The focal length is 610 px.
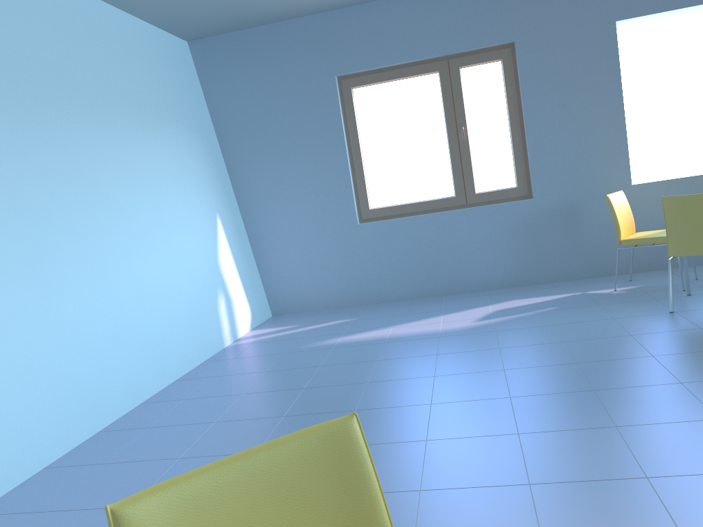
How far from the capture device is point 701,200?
134 inches

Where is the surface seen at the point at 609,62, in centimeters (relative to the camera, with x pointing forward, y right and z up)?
(474, 201, 156)

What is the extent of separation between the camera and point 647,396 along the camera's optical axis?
2488 mm

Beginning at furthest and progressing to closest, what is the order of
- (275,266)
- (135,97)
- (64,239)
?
(275,266) > (135,97) > (64,239)

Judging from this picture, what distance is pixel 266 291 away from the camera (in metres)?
5.51

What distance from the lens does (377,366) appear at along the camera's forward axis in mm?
3491

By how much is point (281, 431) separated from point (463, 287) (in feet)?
9.28

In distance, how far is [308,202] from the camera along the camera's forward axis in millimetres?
5315

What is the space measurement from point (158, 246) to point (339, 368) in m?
1.42

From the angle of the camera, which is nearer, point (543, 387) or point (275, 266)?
point (543, 387)

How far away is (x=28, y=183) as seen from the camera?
2.89 metres

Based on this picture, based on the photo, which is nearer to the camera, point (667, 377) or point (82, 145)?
point (667, 377)

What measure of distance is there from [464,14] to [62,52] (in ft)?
9.91

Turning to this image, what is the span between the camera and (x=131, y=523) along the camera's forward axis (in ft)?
2.28

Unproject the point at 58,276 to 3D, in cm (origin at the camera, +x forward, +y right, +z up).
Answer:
(297, -143, -7)

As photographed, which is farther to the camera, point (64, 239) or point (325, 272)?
point (325, 272)

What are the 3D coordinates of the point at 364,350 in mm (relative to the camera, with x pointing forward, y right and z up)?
(3872, 85, -552)

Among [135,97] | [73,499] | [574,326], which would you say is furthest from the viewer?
[135,97]

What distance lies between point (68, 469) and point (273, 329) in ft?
7.86

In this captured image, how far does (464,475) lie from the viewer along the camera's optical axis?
6.81 ft

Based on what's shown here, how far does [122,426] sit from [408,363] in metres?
1.56

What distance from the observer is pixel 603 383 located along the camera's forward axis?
2.69 m

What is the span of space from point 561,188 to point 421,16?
1791 mm
